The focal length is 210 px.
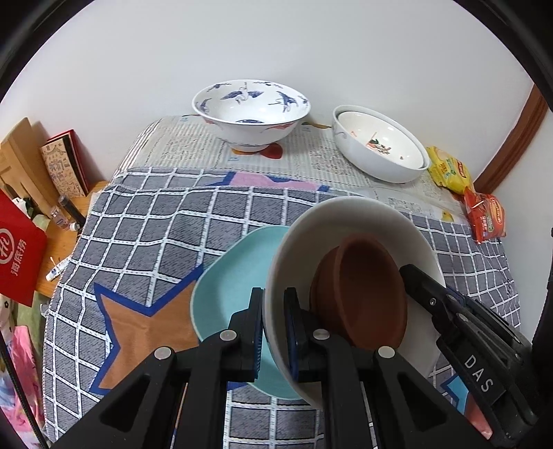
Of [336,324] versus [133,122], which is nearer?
[336,324]

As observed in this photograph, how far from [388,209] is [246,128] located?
199mm

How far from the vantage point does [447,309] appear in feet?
0.283

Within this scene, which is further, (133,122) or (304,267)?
(133,122)

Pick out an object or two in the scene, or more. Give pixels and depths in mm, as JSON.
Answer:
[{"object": "blue plate", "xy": [235, 280], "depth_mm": 195}, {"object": "brown dish", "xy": [363, 294], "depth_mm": 123}, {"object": "desk", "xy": [155, 221], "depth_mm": 227}, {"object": "white bowl", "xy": [363, 221], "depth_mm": 126}]

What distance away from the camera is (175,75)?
11.35 inches

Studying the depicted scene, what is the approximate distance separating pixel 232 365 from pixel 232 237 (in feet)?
0.558

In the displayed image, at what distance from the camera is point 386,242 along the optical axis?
0.134 meters

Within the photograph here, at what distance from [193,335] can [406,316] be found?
0.578 ft

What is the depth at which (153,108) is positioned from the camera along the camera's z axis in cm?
34.4

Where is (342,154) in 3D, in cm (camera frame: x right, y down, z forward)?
(12.7, -15.6, 35.3)

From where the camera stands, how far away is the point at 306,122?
389mm

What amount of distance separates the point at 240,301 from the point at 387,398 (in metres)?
0.160

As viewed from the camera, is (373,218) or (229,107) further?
(229,107)

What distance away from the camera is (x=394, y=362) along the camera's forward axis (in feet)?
0.190

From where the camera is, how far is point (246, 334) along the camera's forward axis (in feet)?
0.262

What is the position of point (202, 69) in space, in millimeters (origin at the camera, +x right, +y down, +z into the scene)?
(-134, -323, 290)

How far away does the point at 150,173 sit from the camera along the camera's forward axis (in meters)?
0.270
